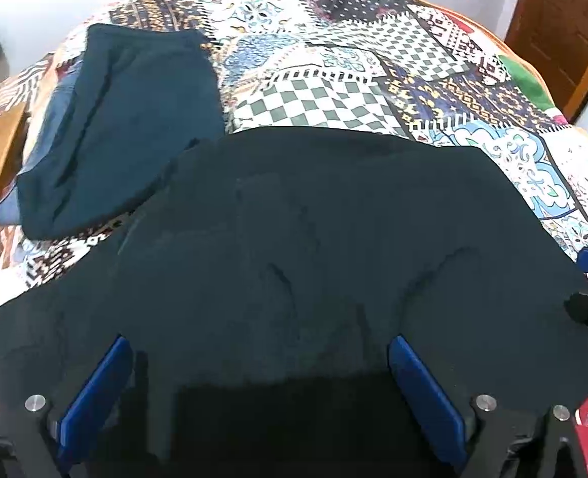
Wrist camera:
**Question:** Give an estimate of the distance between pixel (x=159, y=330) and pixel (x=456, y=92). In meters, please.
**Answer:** about 0.430 meters

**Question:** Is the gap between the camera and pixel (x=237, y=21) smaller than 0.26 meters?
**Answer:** no

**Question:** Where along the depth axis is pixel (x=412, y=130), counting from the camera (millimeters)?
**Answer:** about 277 millimeters

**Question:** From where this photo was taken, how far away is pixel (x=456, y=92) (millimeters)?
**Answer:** about 346 millimeters

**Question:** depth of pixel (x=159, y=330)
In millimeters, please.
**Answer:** about 135 millimeters

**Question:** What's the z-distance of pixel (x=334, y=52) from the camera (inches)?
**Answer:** about 11.8 inches

